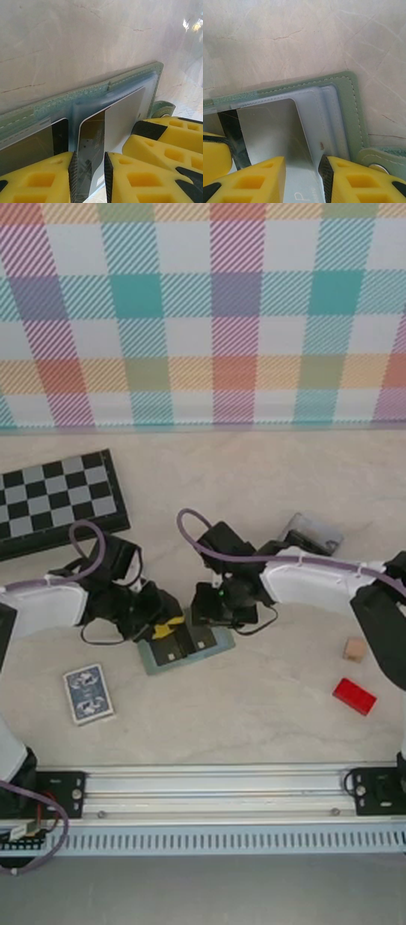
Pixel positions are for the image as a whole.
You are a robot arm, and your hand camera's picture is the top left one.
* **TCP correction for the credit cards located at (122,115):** 2.1 centimeters to the right, then 0.7 centimeters up
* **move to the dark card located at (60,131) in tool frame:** 1.5 centimeters to the left, then 1.9 centimeters up, then 0.1 centimeters forward
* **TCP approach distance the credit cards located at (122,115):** 3.2 centimeters
